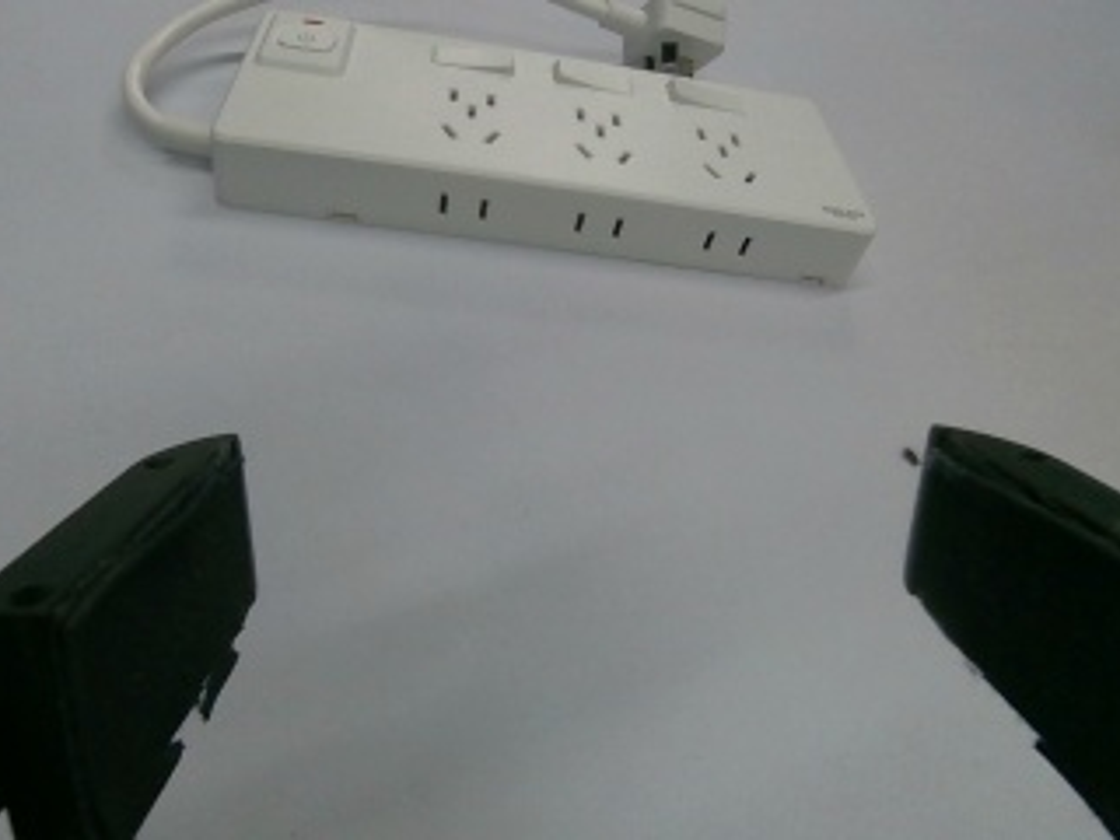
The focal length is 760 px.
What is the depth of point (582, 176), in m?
0.238
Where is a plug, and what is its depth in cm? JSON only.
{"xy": [673, 33], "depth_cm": 31.0}
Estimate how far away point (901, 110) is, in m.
0.368
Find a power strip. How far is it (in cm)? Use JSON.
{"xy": [390, 127], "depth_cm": 23.9}
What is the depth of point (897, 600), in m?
0.185
